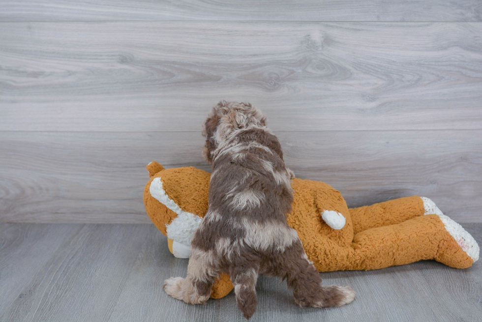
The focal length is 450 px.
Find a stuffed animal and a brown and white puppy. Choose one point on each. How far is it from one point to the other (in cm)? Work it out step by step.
Stuffed animal: at (320, 225), depth ≈ 85.0 cm
Brown and white puppy: at (249, 218), depth ≈ 72.9 cm
Offset across the image ≈ 14.0 cm
Depth offset = 85.0 - 72.9 = 12.1 cm
Distance = √(offset across the image² + depth offset²) = √(14.0² + 12.1²) = 18.5 cm
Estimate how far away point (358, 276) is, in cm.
85.3
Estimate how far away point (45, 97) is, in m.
0.979
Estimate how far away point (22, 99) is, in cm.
98.3
